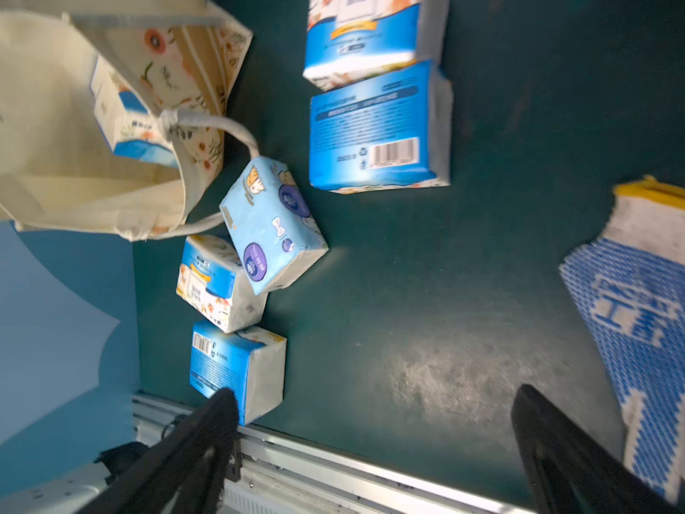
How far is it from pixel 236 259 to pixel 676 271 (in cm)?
45.1

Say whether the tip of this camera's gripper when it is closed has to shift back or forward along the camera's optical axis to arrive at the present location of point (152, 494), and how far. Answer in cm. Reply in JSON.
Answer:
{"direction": "back", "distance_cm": 2.0}

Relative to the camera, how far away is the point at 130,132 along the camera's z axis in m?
0.374

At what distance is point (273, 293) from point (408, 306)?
0.219 m

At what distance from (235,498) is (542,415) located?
0.597 metres

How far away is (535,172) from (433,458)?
286 millimetres

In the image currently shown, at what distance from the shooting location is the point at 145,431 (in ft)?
2.323

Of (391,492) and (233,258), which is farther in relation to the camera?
(233,258)

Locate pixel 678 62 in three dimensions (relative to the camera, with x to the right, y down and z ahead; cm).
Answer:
(24.4, -13.1, 18.2)

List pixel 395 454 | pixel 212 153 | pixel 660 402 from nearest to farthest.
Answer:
pixel 660 402 < pixel 395 454 < pixel 212 153

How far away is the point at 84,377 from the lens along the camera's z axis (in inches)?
26.76

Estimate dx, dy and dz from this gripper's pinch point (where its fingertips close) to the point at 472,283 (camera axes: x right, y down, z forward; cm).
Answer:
(11.9, -2.3, 17.7)

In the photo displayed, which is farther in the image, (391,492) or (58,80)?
(58,80)

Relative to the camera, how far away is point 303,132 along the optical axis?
399mm

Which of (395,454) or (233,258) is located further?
(233,258)

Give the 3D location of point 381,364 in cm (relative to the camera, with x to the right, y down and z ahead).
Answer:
(4.8, 11.6, 33.9)

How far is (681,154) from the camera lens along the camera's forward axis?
0.184 meters

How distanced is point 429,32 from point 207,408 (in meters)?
0.312

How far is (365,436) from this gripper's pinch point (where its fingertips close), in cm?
30.4

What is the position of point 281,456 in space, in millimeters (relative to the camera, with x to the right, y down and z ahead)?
(-86, 271, 443)

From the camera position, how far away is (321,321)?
392 mm

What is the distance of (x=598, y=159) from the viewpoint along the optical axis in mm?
212

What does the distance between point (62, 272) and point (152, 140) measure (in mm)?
478

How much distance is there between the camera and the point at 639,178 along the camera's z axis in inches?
7.78

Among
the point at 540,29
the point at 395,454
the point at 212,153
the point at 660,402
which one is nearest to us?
the point at 660,402

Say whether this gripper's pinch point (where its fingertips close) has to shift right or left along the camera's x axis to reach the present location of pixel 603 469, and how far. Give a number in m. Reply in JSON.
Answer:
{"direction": "right", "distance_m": 0.045}

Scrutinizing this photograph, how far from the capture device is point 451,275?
286mm
